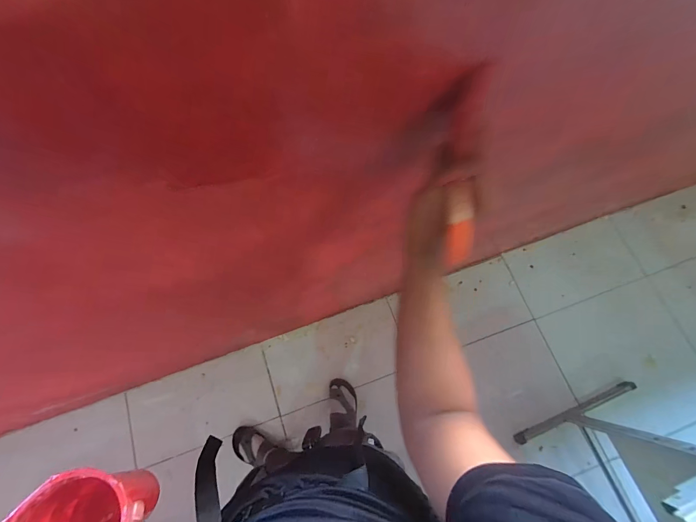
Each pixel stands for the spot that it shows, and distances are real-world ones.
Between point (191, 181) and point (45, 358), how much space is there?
137.5 cm

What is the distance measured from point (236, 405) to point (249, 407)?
0.058 metres

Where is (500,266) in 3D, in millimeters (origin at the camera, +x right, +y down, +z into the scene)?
(697, 23, 1417)

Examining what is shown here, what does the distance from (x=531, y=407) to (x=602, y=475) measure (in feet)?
0.972

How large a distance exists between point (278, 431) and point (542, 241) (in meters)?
1.392

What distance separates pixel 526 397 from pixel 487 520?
1312 millimetres

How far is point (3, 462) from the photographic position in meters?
1.259

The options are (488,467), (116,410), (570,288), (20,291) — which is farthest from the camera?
(570,288)

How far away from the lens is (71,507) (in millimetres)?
317

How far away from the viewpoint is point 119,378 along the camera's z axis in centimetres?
129.4

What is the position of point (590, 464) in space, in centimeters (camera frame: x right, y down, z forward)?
(91.1, 76.4, 116.7)

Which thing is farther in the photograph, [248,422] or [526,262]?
[526,262]

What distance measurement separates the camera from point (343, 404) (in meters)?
1.214

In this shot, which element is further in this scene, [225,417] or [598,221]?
[598,221]

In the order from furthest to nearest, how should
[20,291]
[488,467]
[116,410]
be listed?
[116,410] → [20,291] → [488,467]

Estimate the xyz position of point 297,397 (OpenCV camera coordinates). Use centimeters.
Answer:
(-21.3, 57.4, 131.2)

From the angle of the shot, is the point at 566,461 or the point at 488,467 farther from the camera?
the point at 566,461

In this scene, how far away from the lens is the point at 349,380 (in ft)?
4.428

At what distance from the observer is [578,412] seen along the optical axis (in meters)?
1.187

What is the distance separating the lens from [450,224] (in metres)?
0.300

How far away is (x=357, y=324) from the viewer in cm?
135.5

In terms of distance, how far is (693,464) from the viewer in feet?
2.579

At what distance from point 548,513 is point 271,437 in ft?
4.073
